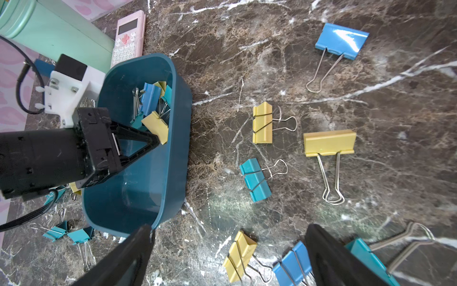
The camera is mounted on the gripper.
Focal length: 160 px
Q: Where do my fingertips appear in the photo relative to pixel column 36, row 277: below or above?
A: The fingertips appear above pixel column 36, row 277 in the photo.
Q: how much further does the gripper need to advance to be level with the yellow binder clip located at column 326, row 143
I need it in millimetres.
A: 107 millimetres or so.
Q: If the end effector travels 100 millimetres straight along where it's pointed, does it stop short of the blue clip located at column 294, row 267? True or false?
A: False
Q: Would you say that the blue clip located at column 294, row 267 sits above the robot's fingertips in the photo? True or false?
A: False.
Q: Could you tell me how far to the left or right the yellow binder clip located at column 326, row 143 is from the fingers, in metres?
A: 0.116 metres right.
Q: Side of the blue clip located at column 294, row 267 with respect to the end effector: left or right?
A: My answer: right.
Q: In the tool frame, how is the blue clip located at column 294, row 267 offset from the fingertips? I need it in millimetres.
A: You'd move 77 millimetres right, 114 millimetres down and 44 millimetres forward.
